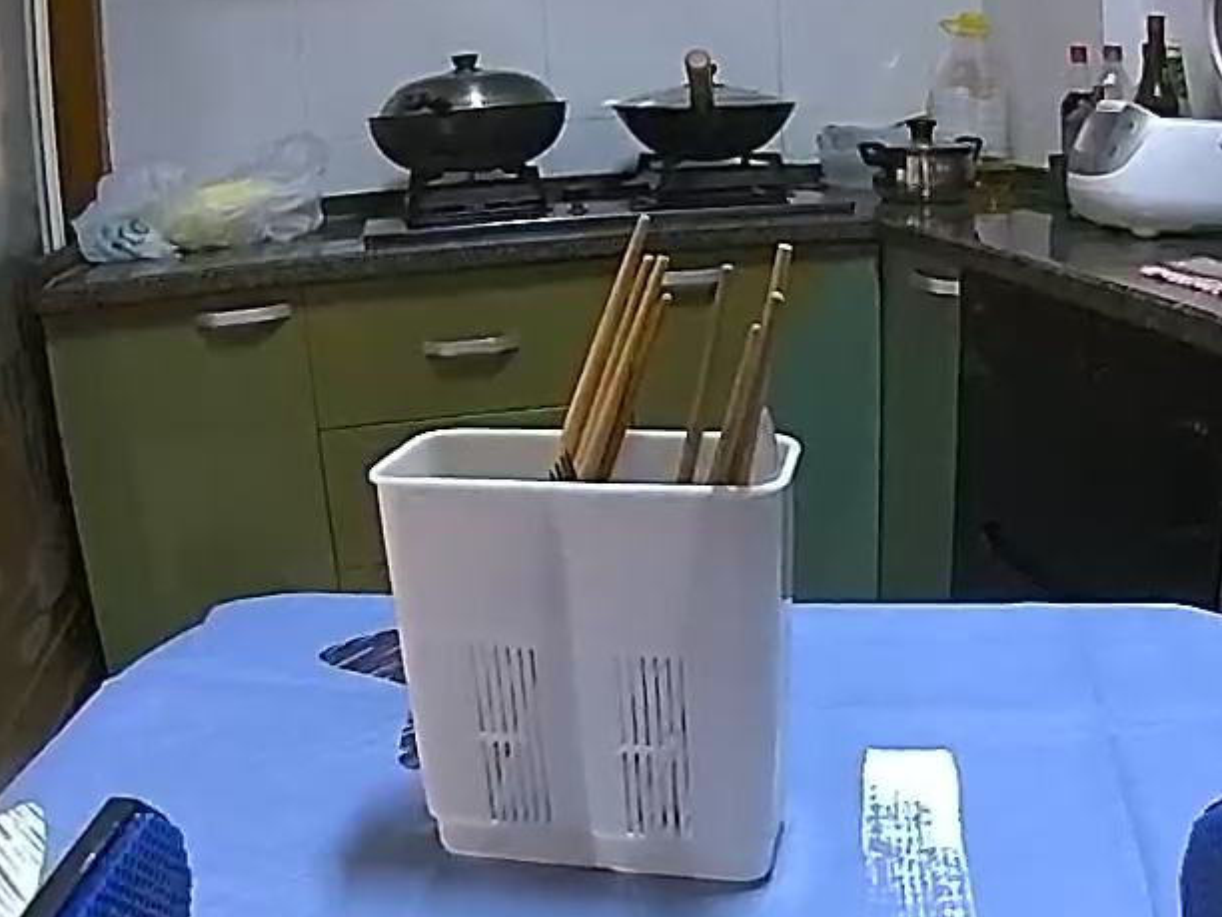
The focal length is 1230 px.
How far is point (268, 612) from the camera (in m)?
0.708
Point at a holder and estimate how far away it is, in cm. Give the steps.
Pixel: (592, 650)
Edge pixels: (404, 641), (785, 659)
Size in pixels = √((785 − 404)² + (659 − 641)²) = 381 px
Real size ≈ 13.7 cm
Distance from the camera = focal length × real size / size in pixels = 1230 × 13.7 / 381 = 44.2 cm
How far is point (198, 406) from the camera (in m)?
1.721
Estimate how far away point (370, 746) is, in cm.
55.2
